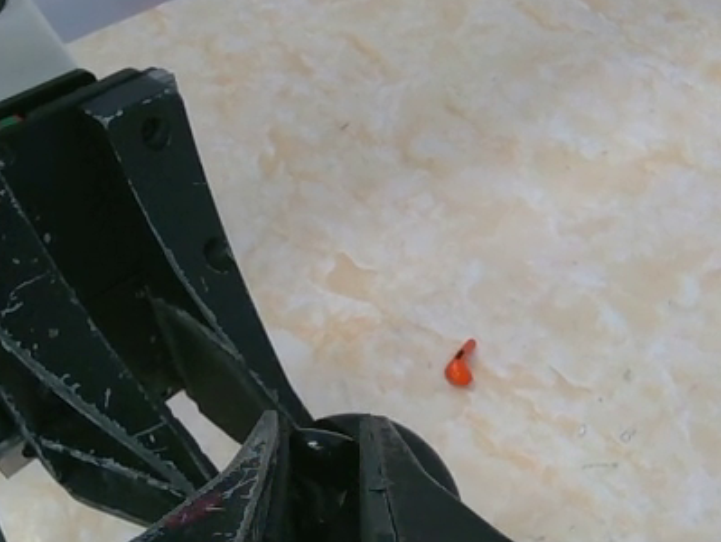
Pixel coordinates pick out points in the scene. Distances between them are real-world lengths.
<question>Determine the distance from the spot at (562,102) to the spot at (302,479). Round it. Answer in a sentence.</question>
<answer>The distance separating the spot at (562,102) and the spot at (302,479) is roughly 46 cm.</answer>
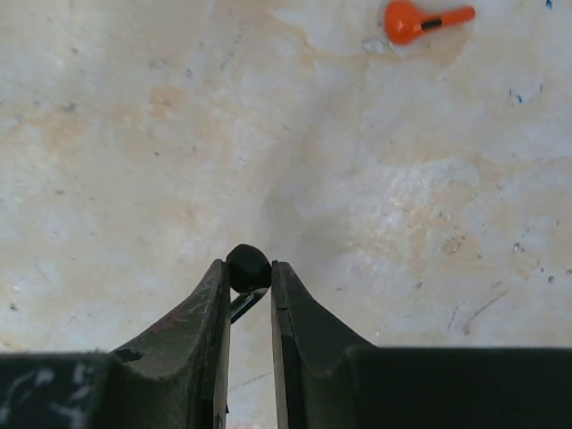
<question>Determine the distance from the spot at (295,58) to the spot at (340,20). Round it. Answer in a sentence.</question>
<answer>The distance separating the spot at (295,58) and the spot at (340,20) is roughly 2 cm.</answer>
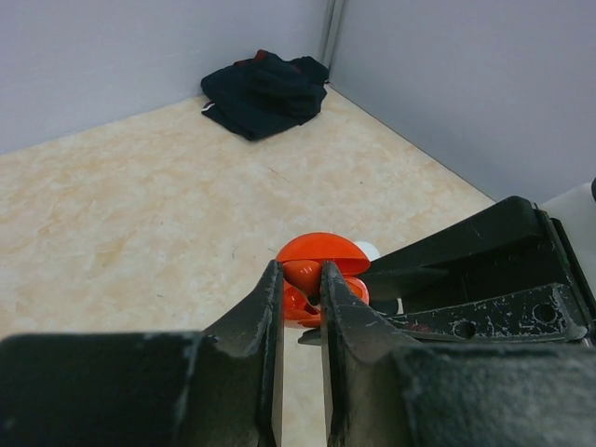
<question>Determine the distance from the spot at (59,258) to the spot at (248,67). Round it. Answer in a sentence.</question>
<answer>The distance separating the spot at (59,258) and the spot at (248,67) is roughly 45 cm.</answer>
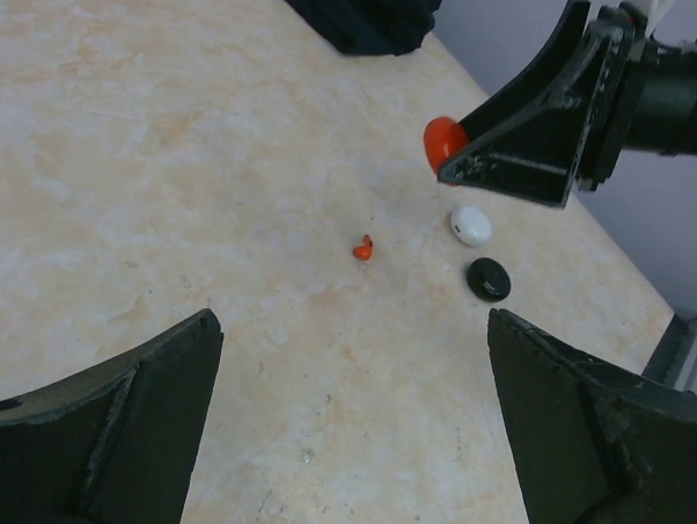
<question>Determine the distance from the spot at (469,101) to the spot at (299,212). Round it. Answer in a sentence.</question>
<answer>The distance separating the spot at (469,101) and the spot at (299,212) is roughly 42 cm.</answer>
